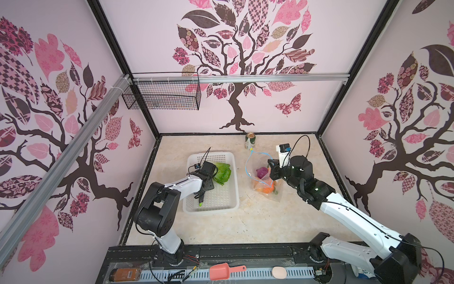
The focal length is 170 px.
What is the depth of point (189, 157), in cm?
99.1
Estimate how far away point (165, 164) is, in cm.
108.9
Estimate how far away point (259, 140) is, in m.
1.21
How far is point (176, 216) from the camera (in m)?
0.52
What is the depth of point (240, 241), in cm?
80.2
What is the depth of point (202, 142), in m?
1.20
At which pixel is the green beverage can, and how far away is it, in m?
(251, 135), 1.075 m
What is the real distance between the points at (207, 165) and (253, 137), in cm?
40.2
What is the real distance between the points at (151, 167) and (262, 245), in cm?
76.6
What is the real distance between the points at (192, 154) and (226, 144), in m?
0.29
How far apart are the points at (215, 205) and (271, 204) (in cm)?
30.1
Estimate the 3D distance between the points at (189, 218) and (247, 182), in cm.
36.8
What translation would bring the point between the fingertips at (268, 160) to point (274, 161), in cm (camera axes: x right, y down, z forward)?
0.9, 0.3, -6.4
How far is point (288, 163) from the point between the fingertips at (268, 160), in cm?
10.6
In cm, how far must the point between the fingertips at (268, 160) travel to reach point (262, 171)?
16.3
